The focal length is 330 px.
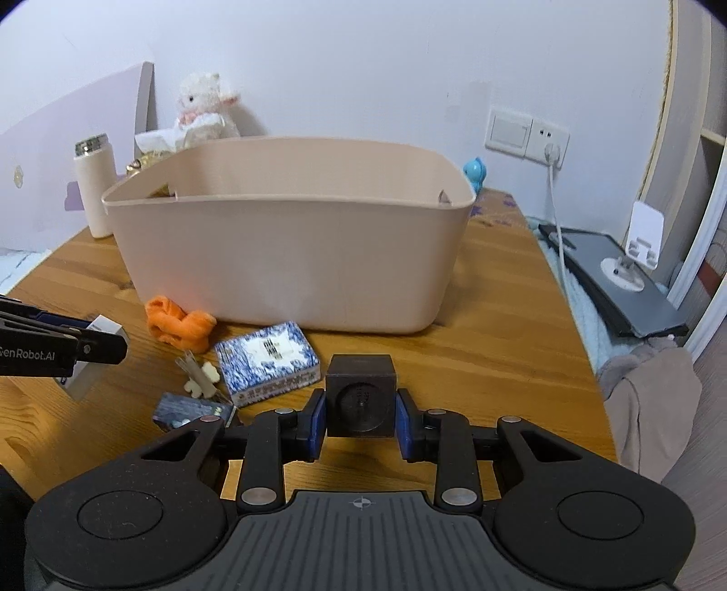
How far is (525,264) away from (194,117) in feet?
2.147

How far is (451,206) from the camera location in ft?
0.642

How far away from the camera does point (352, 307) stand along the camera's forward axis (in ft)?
0.821

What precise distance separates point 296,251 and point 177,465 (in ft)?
0.560

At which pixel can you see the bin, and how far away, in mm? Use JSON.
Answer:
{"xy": [291, 254], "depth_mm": 217}

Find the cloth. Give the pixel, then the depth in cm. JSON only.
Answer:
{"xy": [180, 325], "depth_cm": 23.9}

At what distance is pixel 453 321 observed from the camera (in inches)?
11.82

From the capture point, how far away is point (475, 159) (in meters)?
0.554

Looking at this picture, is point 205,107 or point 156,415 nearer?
point 156,415

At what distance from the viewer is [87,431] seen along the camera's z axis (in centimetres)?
18.1

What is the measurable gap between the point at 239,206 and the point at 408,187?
0.767ft

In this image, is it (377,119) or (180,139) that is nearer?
(180,139)

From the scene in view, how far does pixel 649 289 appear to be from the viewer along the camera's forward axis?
45.2cm

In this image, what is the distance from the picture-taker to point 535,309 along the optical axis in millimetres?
324

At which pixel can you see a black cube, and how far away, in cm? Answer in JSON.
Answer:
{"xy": [361, 395], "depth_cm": 13.3}

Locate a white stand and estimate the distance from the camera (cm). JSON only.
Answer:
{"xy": [626, 282], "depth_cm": 46.0}

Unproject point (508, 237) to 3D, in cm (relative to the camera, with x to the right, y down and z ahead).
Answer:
(22.0, -12.1, 45.3)

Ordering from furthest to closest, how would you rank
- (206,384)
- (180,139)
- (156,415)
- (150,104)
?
(150,104) > (180,139) > (206,384) > (156,415)

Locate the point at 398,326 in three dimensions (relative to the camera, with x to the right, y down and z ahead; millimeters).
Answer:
(31, 5, 264)

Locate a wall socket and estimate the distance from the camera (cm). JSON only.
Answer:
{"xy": [527, 136], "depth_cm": 54.5}

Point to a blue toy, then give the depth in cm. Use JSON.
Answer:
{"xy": [475, 172], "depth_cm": 55.4}

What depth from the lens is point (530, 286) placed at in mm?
358

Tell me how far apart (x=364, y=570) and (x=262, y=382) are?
0.183 metres
